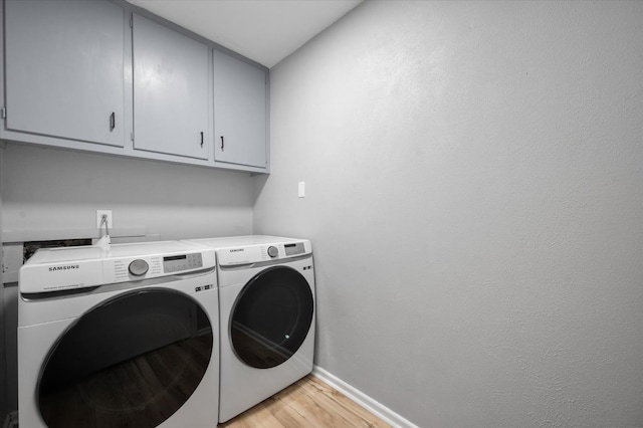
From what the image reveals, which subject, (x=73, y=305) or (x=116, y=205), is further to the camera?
(x=116, y=205)

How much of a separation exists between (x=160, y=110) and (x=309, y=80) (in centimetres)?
97

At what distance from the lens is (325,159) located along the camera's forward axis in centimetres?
166

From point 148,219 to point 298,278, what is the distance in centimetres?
113

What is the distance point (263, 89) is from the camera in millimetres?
2035

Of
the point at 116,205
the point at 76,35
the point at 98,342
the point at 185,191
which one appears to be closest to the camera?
the point at 98,342

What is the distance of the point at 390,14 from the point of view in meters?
1.32

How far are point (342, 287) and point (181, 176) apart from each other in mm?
1438

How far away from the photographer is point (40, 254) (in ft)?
3.74

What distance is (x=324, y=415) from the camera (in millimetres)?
1375

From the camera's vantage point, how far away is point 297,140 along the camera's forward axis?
184 centimetres

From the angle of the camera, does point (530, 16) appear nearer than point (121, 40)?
Yes

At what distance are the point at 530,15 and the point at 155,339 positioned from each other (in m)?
1.90

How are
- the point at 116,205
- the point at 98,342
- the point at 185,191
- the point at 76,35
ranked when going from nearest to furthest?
the point at 98,342
the point at 76,35
the point at 116,205
the point at 185,191

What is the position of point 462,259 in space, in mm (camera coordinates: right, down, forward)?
(609, 197, 1087)

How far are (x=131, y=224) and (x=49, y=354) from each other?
97 cm

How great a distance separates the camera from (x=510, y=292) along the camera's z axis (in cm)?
96

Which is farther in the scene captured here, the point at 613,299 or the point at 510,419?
the point at 510,419

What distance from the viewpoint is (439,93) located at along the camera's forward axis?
1.14 meters

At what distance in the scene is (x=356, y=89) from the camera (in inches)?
58.0

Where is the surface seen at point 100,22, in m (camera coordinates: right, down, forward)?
(-1.15, -1.00, 1.31)

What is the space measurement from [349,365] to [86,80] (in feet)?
6.91

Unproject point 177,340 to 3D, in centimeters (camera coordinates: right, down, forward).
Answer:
(-63, 55, 110)
